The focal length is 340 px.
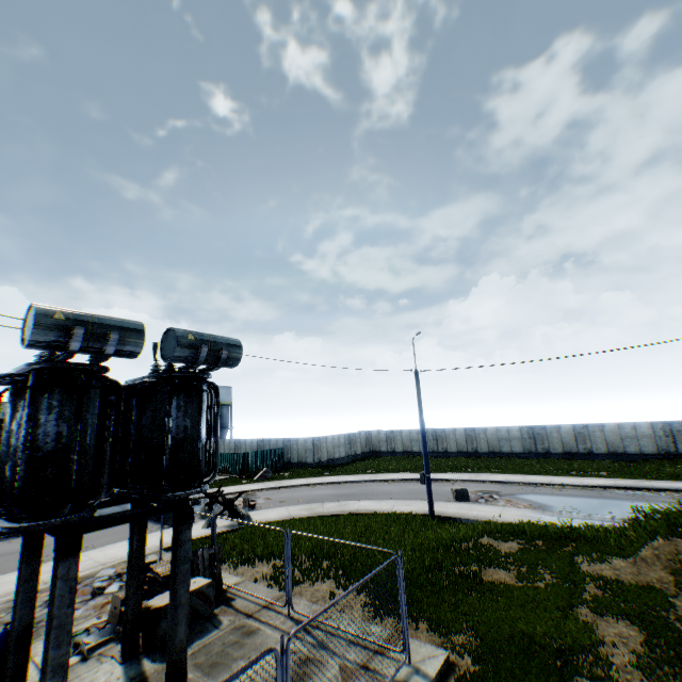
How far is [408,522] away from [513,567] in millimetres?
6141

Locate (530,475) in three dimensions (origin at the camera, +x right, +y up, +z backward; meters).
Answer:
(15.14, -10.79, -27.30)

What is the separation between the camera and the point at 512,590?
9.75 meters

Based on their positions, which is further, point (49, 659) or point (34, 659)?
point (34, 659)

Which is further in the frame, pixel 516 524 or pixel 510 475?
pixel 510 475

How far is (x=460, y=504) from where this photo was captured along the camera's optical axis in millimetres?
20000

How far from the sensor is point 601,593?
29.9 feet

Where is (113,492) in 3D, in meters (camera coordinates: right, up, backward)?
(-18.76, -12.52, -28.12)

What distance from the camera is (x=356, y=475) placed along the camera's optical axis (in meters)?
32.2

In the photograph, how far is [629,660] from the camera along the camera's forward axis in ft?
22.1

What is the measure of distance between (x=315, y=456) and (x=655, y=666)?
34784 mm

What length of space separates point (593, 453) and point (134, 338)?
41.0 metres

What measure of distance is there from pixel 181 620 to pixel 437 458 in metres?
37.3

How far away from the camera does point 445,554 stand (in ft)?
39.5

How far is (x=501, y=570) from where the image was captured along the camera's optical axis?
11.2 m

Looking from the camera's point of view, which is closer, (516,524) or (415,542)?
(415,542)

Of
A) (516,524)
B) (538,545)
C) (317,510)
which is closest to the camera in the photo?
(538,545)

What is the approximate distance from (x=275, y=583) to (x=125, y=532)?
498 inches

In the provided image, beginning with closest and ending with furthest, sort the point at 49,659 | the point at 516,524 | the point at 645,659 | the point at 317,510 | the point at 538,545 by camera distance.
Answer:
the point at 49,659, the point at 645,659, the point at 538,545, the point at 516,524, the point at 317,510

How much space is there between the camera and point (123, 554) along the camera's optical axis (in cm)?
1510

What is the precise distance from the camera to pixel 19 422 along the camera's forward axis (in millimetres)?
6512

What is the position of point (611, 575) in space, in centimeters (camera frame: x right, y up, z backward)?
(770, -670, -972)

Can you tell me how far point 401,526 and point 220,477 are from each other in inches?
1033
